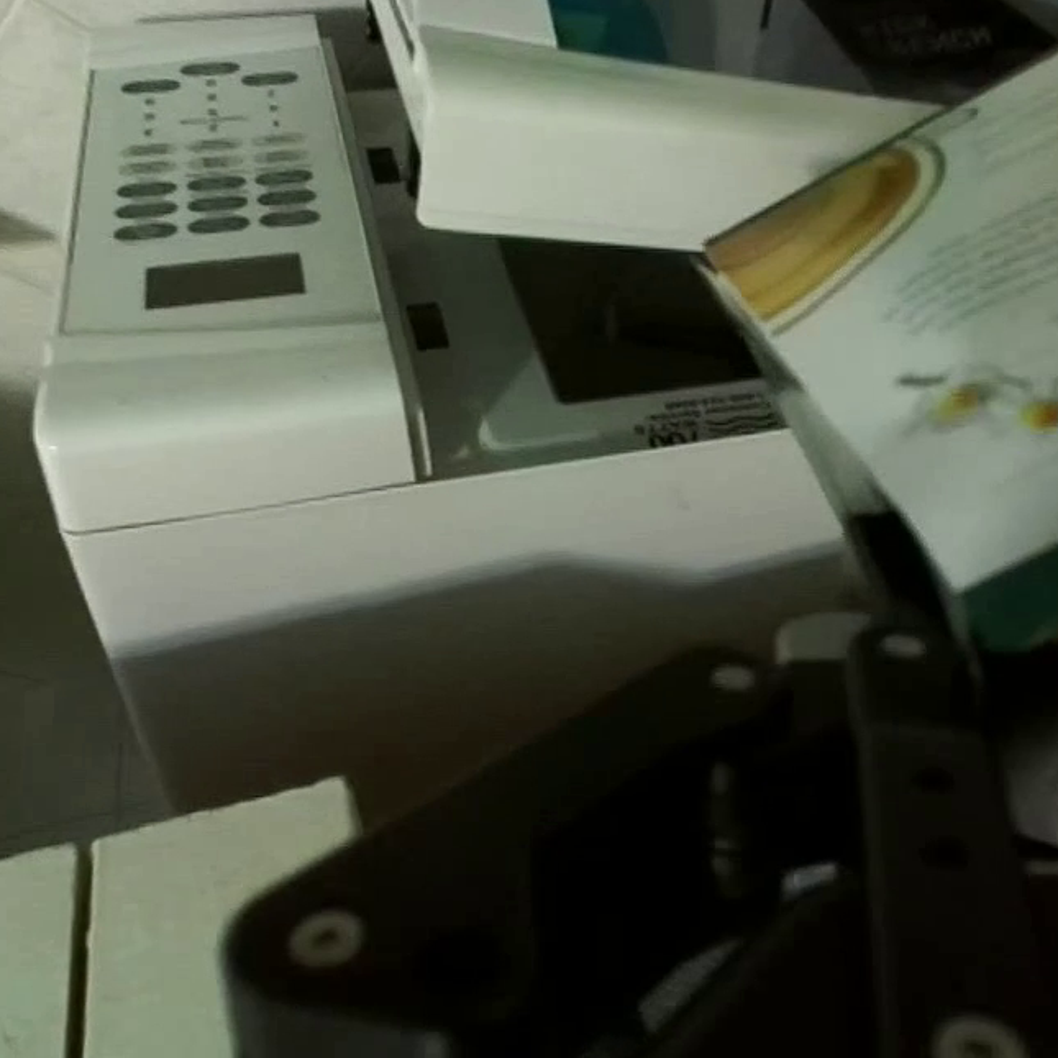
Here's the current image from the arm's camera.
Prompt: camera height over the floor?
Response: The camera is at 19.2 inches.

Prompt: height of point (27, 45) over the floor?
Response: Its height is 0.0 inches.

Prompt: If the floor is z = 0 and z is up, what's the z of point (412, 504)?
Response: Its height is 10.3 inches.

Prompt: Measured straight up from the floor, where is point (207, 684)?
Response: Its height is 10.3 inches.

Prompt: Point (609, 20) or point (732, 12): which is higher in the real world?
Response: It's point (609, 20).

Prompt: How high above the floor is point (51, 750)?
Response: It's 1.9 inches up.

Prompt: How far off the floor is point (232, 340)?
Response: It's 9.1 inches up.

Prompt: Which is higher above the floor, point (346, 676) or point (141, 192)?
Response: It's point (346, 676).

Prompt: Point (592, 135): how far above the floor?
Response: Its height is 10.3 inches.

